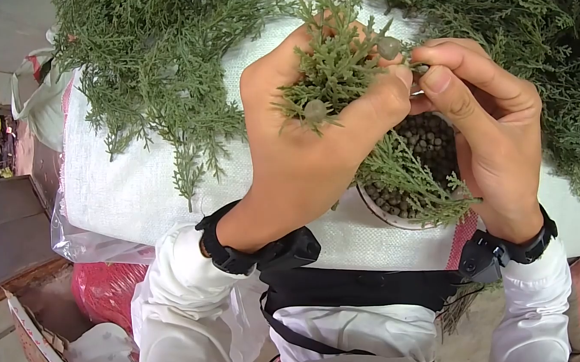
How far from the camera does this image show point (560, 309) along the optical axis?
165 millimetres

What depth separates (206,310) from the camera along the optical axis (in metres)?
0.288

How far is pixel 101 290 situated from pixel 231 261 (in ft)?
3.442

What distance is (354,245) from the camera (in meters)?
0.267

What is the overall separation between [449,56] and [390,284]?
448 mm

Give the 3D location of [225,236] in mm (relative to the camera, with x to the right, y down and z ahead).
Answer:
(-47, 39, 184)

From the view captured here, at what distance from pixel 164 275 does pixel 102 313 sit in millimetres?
1024

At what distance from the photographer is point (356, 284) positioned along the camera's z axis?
45.2cm

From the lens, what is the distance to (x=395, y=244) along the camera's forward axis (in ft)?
0.850

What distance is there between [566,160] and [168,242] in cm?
46.2

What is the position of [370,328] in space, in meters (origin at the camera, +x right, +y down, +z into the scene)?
(0.127, 0.250, 0.381)

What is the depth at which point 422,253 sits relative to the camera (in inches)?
10.08

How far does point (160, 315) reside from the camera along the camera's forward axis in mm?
242

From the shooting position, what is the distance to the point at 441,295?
1.458 ft

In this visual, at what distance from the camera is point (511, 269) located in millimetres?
196

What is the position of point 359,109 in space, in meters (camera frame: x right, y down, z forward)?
(0.028, -0.029, 0.102)

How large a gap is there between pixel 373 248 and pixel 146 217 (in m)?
0.279

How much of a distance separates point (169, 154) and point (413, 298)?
0.482 meters
